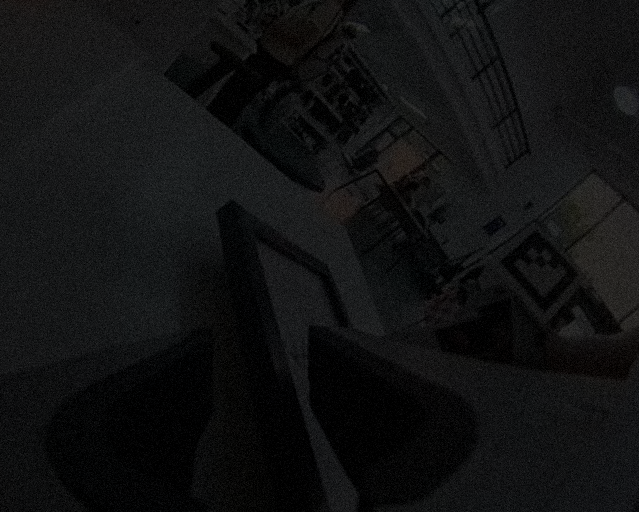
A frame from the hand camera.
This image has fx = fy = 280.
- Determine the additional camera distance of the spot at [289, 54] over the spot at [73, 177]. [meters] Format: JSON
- {"value_m": 1.183}
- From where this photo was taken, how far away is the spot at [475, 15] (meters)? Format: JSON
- {"value_m": 3.550}
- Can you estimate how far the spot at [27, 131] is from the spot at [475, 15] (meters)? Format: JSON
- {"value_m": 6.029}
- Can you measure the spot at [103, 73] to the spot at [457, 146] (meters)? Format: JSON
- {"value_m": 6.376}
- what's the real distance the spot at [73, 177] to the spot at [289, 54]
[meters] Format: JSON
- {"value_m": 1.592}
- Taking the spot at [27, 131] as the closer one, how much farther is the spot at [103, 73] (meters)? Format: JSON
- {"value_m": 0.058}
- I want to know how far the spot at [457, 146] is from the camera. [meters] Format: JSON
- {"value_m": 5.354}
